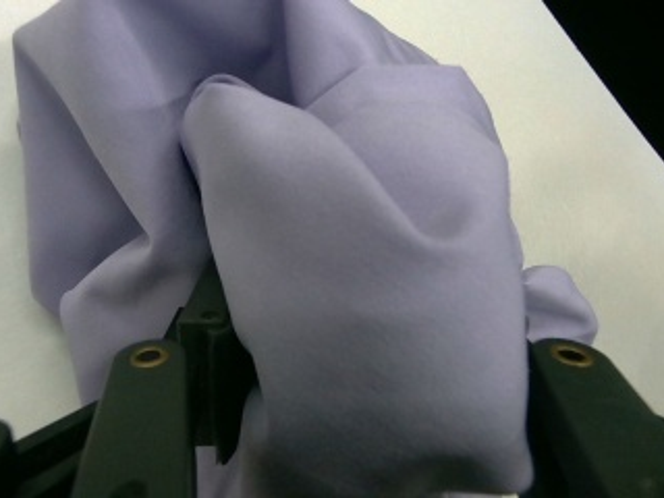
**Question:** Say the depth of the spot at pixel (330, 241). Measure in cm.
**Answer:** 6.2 centimeters

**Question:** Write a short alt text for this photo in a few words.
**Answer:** Gripper holding crumpled lavender fabric

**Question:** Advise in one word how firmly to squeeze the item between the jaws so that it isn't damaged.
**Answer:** Gently

**Question:** Please identify which of the spot at pixel (127, 231) and the spot at pixel (561, 117) is nearest the camera.
**Answer:** the spot at pixel (127, 231)

**Question:** So how far away from us is the cloth at pixel (343, 258) in this picture, in cm?
**Answer:** 6.2 centimeters

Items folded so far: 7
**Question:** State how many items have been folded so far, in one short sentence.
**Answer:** So far, 7 items have been folded.

**Question:** Can you tell me which is farther away, the spot at pixel (526, 142) or the spot at pixel (194, 341)?
**Answer:** the spot at pixel (526, 142)

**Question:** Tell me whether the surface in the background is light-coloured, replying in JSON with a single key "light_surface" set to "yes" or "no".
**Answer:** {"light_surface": "yes"}

